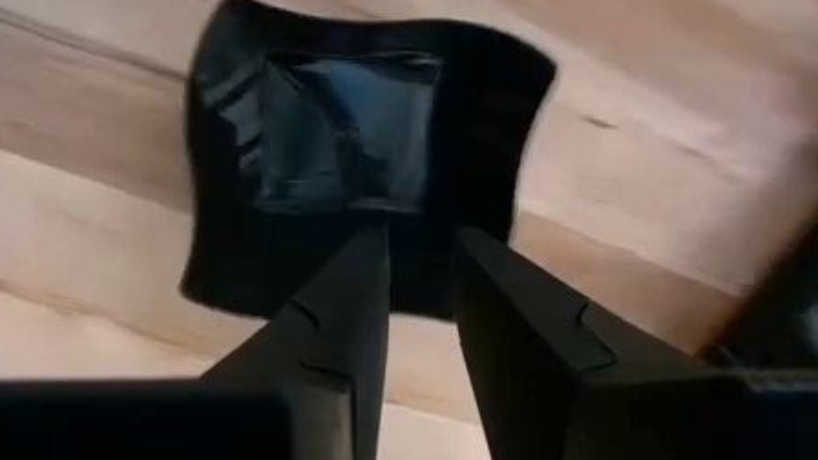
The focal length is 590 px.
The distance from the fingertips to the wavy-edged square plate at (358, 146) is 7cm.
